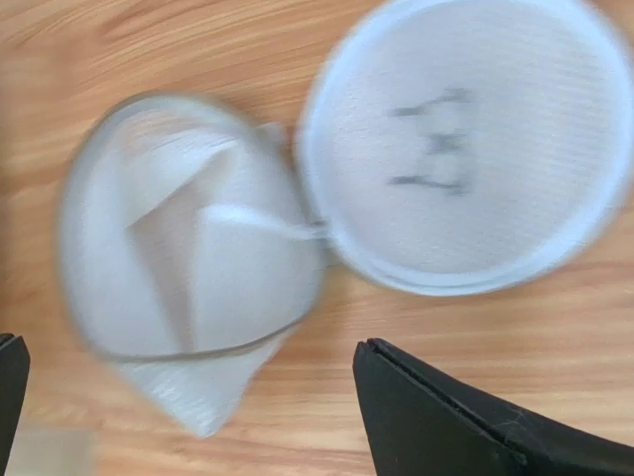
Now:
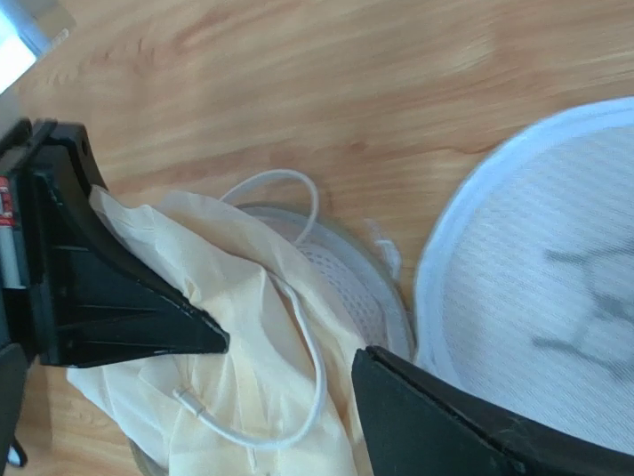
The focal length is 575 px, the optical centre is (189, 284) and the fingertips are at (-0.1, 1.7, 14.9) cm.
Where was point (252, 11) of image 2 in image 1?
[179, 5]
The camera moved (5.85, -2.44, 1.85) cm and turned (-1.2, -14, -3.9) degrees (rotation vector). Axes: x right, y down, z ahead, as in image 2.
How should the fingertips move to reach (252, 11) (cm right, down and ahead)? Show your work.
Same point in image 1: (179, 5)
Lens distortion: small
With the camera's turn undone = (179, 5) rotated by (1.2, 14, 3.9) degrees = (343, -14)
Shift in x = 343 - 252 = 91 px
Pixels from centre = 343 - 189 = 154 px
Depth = (focal length × move right - pixels from centre × move ahead) / shift = (575 × 5.85 - 154 × 1.85) / 91 = (3363.75 - 284.9) / 91 = 3078.85 / 91 = 33.8 cm
Right of the camera ≈ 3.8 cm
Down from the camera ≈ -16.2 cm
From the fingertips = (right, down, depth) - fingertips = (3.8, -16.2, 33.8) - (-0.1, 1.7, 14.9) = (3.9, -17.9, 18.9) cm
Between the fingers? no
